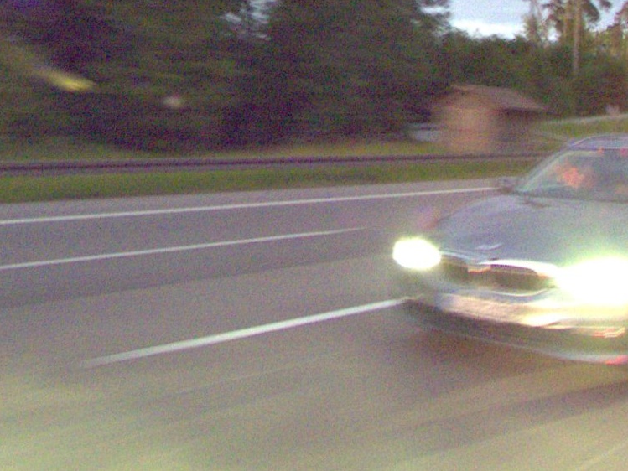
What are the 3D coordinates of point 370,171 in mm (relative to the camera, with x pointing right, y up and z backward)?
(1686, 1927, -25874)

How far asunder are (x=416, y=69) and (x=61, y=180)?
37.3m

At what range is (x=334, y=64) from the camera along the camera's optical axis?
41203mm

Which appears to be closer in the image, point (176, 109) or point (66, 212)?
point (66, 212)

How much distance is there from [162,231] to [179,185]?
324 inches

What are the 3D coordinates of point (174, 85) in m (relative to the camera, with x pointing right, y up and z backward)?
(-5.51, 5.70, -32.18)

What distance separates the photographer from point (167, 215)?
14.1 metres

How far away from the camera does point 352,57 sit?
44.0 meters

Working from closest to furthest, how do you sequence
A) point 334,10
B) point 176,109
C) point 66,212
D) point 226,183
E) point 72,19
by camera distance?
point 66,212 → point 226,183 → point 176,109 → point 334,10 → point 72,19

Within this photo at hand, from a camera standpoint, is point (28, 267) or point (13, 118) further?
point (13, 118)

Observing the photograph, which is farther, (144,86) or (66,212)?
(144,86)

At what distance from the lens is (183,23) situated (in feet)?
114

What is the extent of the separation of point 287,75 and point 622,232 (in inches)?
1575

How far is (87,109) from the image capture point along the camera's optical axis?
160ft

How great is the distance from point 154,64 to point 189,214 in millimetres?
19007

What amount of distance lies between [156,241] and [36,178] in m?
9.07

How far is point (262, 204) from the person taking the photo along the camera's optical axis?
16573mm

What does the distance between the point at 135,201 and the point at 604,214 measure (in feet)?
40.1

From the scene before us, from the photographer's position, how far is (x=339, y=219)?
1395 cm

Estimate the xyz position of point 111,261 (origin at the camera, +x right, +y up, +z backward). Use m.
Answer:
(-2.23, -0.29, -9.07)

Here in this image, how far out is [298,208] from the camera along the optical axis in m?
15.7

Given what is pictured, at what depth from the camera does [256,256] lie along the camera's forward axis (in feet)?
32.1

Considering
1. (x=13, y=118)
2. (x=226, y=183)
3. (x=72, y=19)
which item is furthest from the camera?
(x=72, y=19)
